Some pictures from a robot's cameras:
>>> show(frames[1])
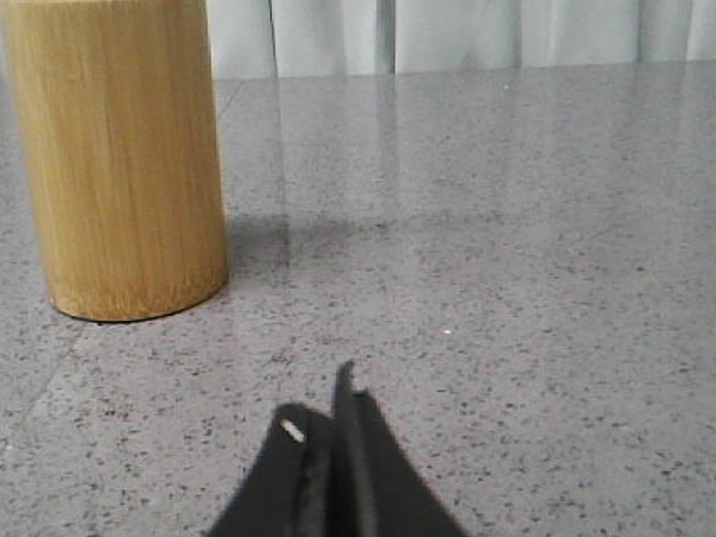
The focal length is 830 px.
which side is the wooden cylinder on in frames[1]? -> Left
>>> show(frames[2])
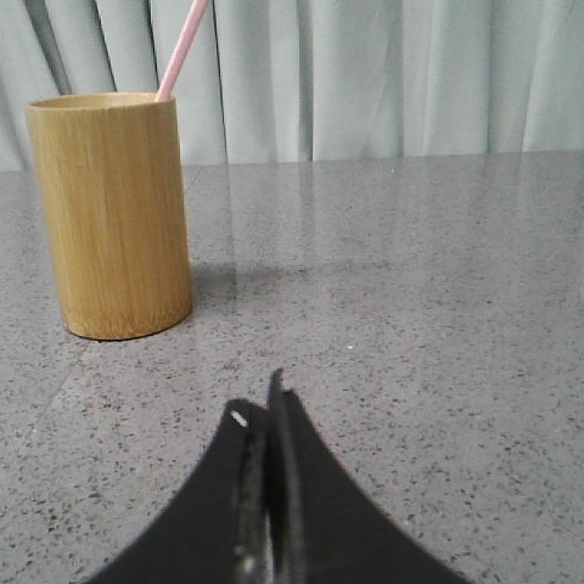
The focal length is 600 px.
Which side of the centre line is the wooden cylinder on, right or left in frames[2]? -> Left
